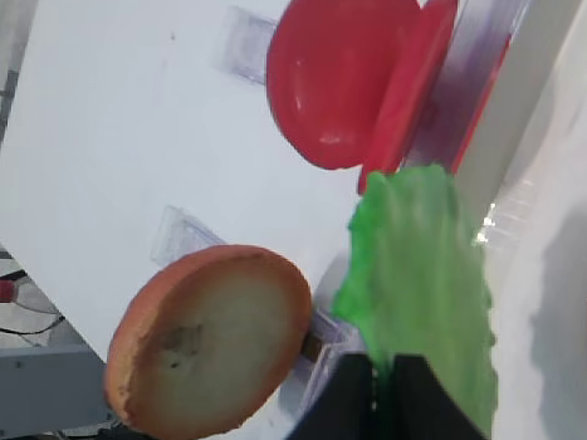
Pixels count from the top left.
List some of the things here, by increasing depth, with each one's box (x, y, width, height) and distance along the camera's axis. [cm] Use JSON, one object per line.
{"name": "clear plastic holder", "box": [220, 6, 57, 79], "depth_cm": 36.1}
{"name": "clear plastic holder", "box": [151, 206, 214, 208], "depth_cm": 38.6}

